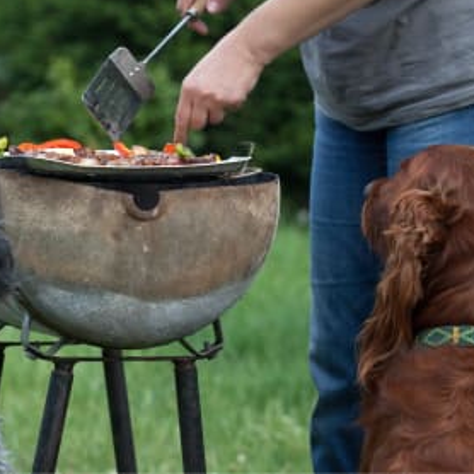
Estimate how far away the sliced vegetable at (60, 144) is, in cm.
411.3
